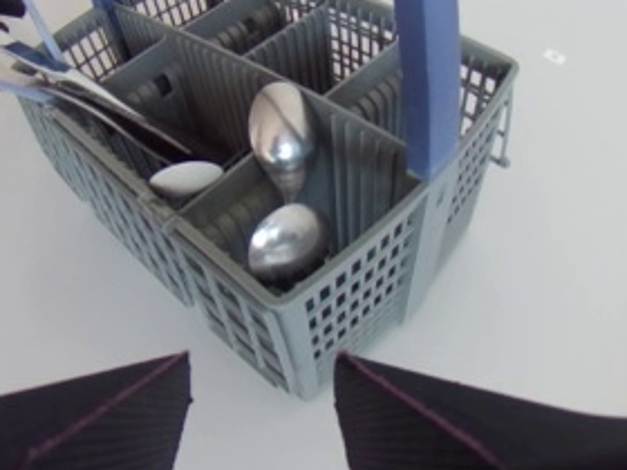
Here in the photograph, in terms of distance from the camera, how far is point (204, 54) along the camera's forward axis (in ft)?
0.754

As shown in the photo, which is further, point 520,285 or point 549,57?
point 549,57

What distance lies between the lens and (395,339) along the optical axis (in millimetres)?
260

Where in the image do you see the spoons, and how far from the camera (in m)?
[283, 137], 0.188 m

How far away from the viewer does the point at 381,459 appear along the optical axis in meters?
0.099

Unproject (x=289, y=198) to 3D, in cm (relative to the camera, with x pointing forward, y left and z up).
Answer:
(20.5, 0.9, 1.5)

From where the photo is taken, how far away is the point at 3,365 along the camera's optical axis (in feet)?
0.862

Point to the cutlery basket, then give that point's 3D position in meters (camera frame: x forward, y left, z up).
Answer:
(312,312), at (0.167, 0.000, -0.025)

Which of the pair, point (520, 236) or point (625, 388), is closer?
point (625, 388)

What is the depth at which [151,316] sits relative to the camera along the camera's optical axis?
277mm

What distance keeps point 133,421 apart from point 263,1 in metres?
0.253

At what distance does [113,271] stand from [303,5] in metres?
0.195

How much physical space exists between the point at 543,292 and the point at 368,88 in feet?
0.493

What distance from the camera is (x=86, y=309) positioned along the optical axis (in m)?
0.283

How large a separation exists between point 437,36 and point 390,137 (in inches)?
2.11

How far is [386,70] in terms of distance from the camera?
0.227 metres

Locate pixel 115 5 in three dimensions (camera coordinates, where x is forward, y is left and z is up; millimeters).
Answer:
(256, 112, 133)

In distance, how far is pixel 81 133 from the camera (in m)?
0.196
